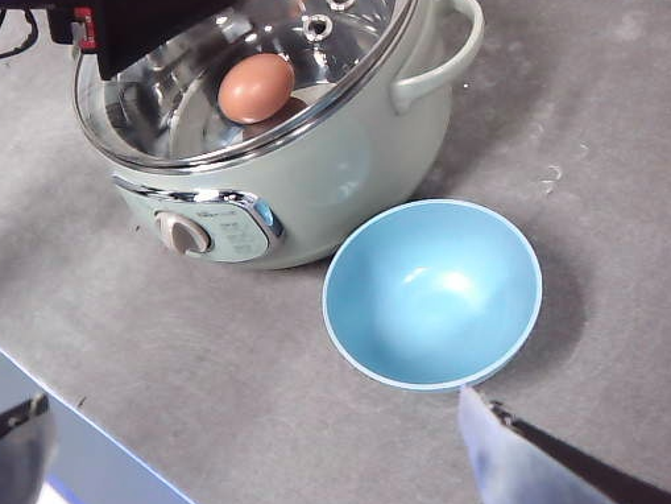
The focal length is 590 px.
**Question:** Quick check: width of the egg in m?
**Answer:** 0.053 m.

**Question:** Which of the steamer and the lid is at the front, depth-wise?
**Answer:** The steamer.

